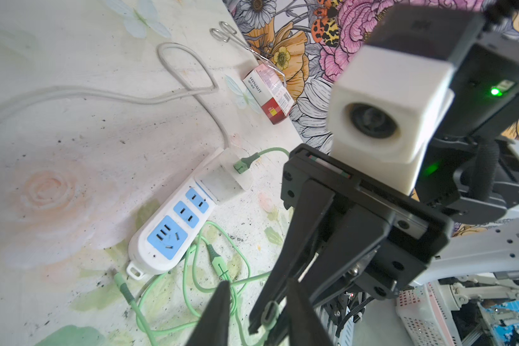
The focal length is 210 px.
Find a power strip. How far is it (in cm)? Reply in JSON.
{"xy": [159, 244], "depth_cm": 22.6}
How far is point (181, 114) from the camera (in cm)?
35.3
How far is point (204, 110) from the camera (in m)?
0.393
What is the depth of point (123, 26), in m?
0.333
